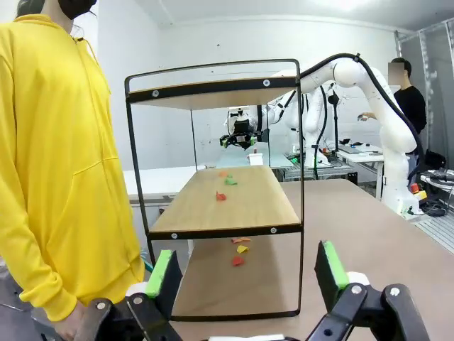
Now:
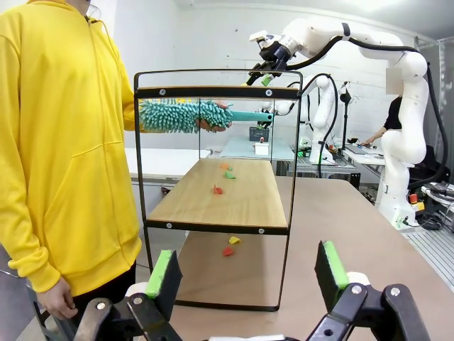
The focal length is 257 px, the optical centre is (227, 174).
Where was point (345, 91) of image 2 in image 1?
[333, 93]
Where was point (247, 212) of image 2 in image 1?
[255, 214]
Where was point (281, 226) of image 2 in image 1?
[293, 222]
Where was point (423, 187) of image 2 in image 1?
[422, 176]
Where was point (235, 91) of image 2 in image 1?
[230, 85]
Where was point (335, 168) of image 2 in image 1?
[332, 170]
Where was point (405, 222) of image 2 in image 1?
[410, 211]
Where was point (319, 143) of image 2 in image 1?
[312, 146]
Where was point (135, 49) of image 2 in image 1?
[120, 71]
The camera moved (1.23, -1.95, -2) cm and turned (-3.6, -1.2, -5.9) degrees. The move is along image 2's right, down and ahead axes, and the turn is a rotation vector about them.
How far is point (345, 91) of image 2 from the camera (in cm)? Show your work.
In image 1: (333, 93)
Lens distortion: too large to triangulate
Depth ~ 218.0 cm
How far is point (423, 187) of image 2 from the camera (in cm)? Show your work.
In image 1: (422, 176)
Lens distortion: too large to triangulate
Depth ~ 109.1 cm
